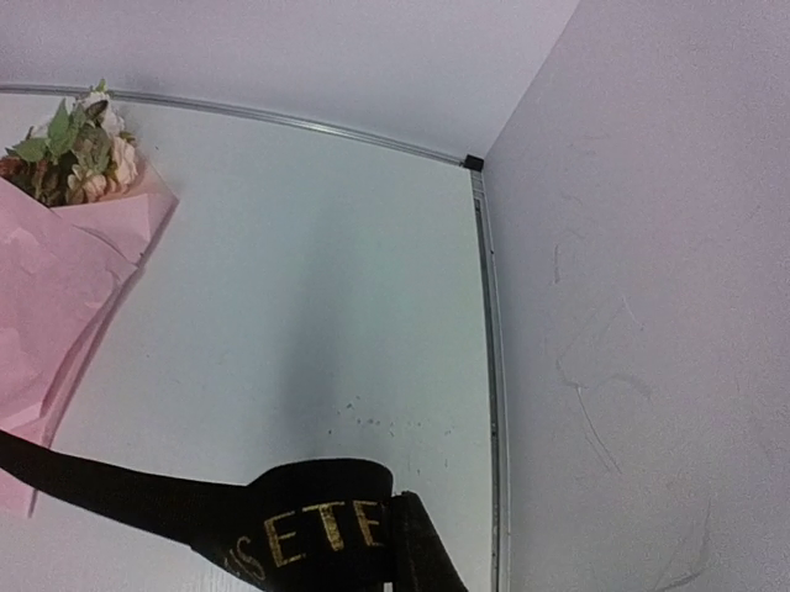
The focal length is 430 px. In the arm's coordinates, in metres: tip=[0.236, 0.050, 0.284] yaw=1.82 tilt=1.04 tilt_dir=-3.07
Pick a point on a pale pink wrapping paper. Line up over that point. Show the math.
Pale pink wrapping paper: at (100, 243)
Spot straight below the gripper: (294, 523)
Gap right in the picture ≈ -0.234 m
Gap up in the picture ≈ 0.238 m
Picture right, in the arm's axes = (cos(yaw), sin(yaw)) = (cos(1.82), sin(1.82)) = (-0.247, 0.969)
Picture up, in the arm's axes = (-sin(yaw), cos(yaw)) = (-0.969, -0.247)
Move = gap right · picture right + gap up · picture up = -0.234 · (-0.247, 0.969) + 0.238 · (-0.969, -0.247) = (-0.173, -0.286) m
Target = tip + move = (0.236, 0.050) + (-0.173, -0.286) = (0.063, -0.236) m
Length of the move = √((-0.173)² + (-0.286)²) = 0.334 m
Lined up already (within 0.02 m)? 0.334 ≥ 0.02, so no
